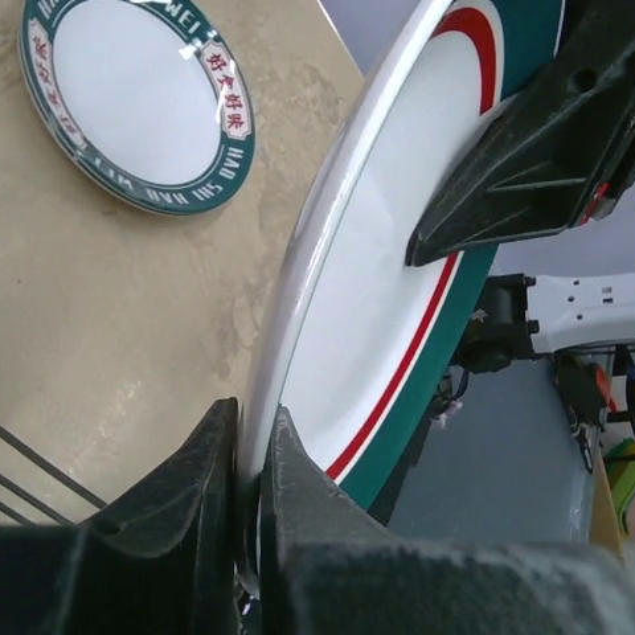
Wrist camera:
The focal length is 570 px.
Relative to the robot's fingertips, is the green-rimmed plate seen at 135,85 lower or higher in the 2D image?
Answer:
higher
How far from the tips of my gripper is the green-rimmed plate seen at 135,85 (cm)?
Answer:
36.5 centimetres
